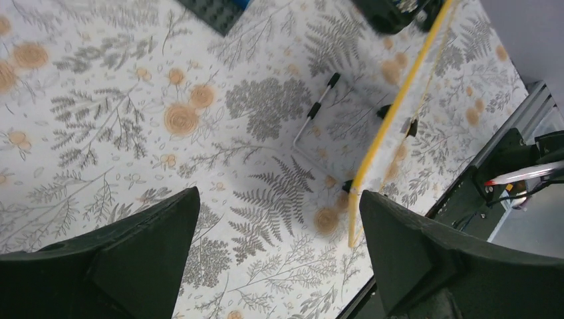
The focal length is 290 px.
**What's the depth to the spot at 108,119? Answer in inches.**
Around 12.5 inches.

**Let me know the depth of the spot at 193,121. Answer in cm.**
Roughly 35.4 centimetres.

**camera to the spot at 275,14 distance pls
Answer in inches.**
Close to 16.7 inches.

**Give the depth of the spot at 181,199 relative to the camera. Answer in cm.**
12.7 centimetres from the camera.

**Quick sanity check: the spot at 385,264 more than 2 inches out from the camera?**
yep

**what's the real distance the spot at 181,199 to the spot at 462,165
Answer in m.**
roughly 0.572 metres

